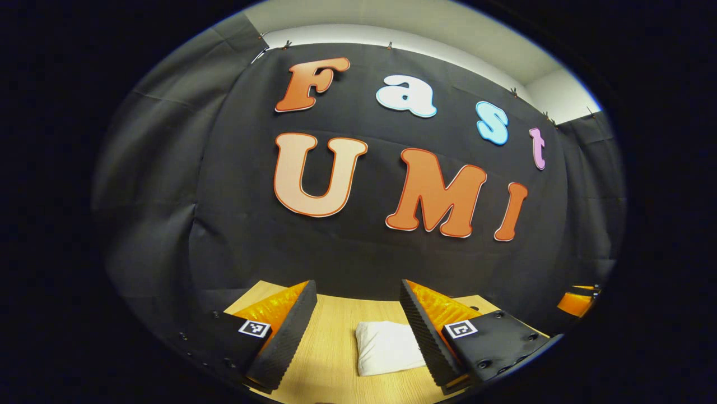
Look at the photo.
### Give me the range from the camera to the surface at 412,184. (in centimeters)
40.2 centimeters

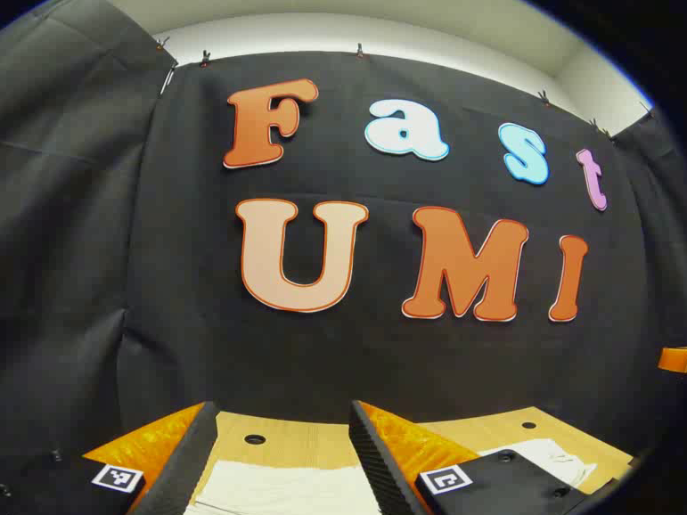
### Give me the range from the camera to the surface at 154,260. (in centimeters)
62.9 centimeters

